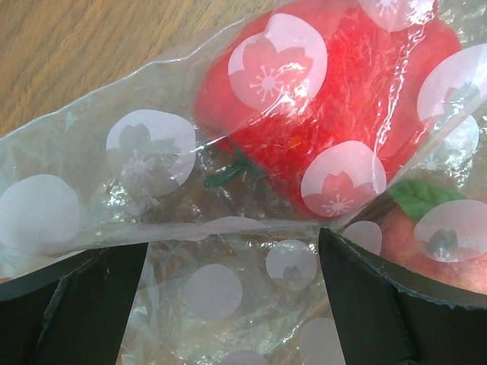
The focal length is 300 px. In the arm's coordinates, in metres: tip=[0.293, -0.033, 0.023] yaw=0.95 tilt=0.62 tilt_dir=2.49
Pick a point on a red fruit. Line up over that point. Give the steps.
Red fruit: at (257, 100)
Spot straight below the gripper: (232, 226)
Offset right in the image ≈ 0.010 m
Offset up in the image ≈ 0.062 m
Image right, in the arm's axes = (cos(yaw), sin(yaw)) = (cos(0.95), sin(0.95)) = (0.582, 0.813)
Image up, in the arm's axes = (-sin(yaw), cos(yaw)) = (-0.813, 0.582)
Move = offset right × image right + offset up × image up = 0.010 × (0.582, 0.813) + 0.062 × (-0.813, 0.582) = (-0.045, 0.044) m
Target = tip + move = (0.293, -0.033) + (-0.045, 0.044) = (0.248, 0.011) m
Length of the move = √((-0.045)² + 0.044²) = 0.063 m
Lined up already (within 0.02 m)? 0.063 ≥ 0.02, so no
